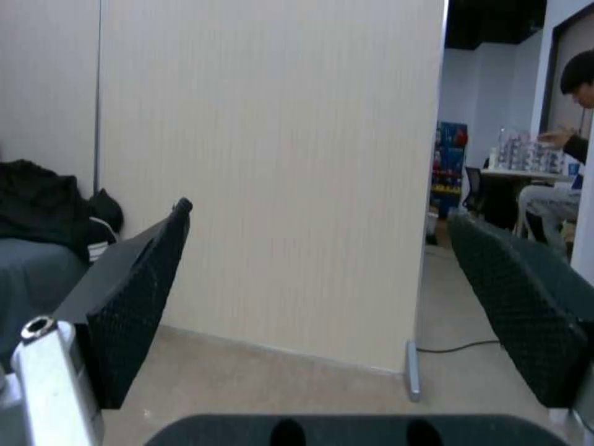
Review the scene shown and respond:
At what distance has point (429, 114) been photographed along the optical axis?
107.4 centimetres

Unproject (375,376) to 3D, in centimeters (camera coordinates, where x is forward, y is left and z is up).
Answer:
(112.1, -29.0, -42.9)

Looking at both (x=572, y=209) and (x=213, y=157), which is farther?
(x=572, y=209)

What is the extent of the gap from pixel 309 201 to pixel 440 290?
148.8cm

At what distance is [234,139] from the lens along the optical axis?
1156 millimetres

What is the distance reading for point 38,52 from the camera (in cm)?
121.5

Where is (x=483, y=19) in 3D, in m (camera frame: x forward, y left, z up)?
(6.167, -3.831, 3.147)

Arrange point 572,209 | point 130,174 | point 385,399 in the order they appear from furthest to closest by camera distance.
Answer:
point 572,209 → point 130,174 → point 385,399

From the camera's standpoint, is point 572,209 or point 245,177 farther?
point 572,209

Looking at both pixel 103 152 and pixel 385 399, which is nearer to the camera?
pixel 385 399

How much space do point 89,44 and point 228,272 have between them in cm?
88.1

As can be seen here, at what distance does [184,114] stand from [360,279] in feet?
2.718

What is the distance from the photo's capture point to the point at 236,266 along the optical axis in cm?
119.6

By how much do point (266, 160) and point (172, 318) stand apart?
62.6 cm

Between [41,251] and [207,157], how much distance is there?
563 millimetres

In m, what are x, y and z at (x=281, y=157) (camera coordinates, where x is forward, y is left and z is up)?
(1.143, 0.064, 0.184)

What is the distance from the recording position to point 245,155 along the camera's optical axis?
1.157m

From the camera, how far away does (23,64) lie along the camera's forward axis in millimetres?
1226

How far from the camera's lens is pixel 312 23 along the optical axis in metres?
1.094

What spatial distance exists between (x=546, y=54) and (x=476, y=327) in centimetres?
586.0

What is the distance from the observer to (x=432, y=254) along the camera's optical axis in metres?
3.343

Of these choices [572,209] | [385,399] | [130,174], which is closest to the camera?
[385,399]

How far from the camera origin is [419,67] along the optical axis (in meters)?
1.066
